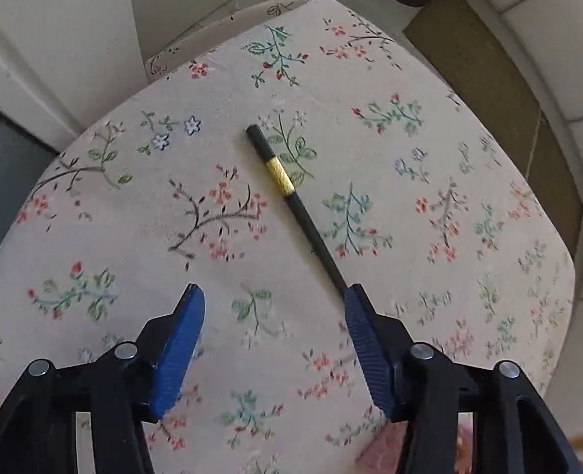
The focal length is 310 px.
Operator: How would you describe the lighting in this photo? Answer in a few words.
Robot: Dim and somewhat shadowy.
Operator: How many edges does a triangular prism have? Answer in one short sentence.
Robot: A triangular prism has nine edges.
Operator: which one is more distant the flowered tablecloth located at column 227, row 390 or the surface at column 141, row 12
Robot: surface at column 141, row 12
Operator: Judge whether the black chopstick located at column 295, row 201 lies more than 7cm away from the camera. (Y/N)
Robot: Y
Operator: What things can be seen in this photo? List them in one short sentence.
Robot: There is a thin dark stick with a pale yellow band, a cloth with a leafy or floral print, two black gripper fingers and part of a pinkish object.
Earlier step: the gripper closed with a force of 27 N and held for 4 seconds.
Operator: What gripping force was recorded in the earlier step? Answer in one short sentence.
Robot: The recorded gripping force was 27 N.
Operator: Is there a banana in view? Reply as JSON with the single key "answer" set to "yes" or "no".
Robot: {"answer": "no"}
